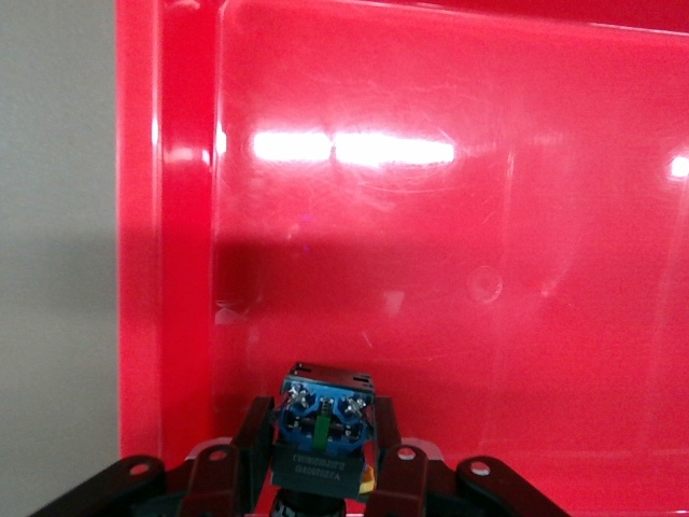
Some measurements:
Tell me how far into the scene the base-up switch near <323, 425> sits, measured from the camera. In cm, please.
14.3 cm

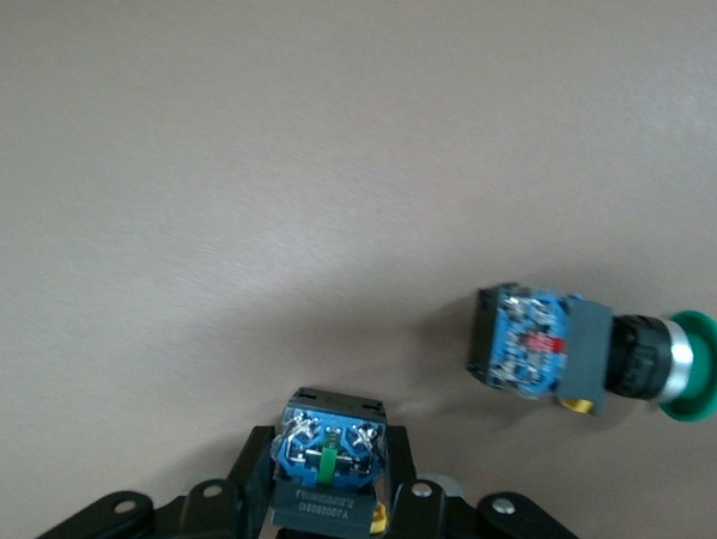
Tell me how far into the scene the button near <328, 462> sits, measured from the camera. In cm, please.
14.2 cm

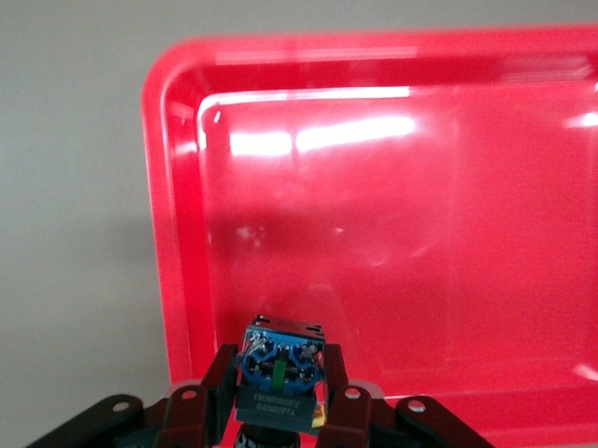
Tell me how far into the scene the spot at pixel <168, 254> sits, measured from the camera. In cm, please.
21.0 cm

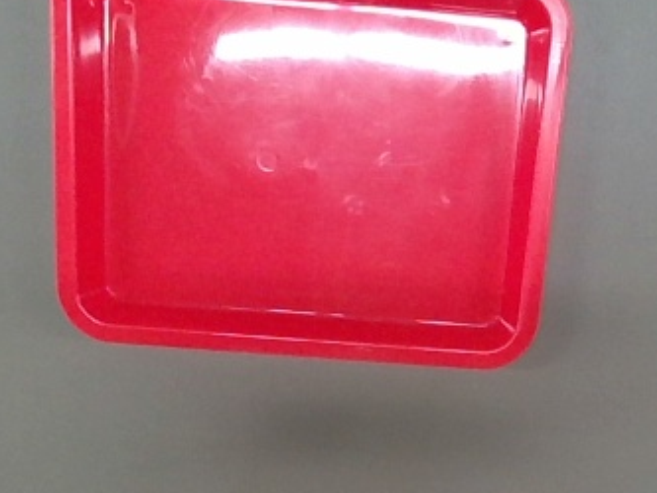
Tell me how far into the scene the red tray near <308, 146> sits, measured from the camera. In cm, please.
54.3 cm

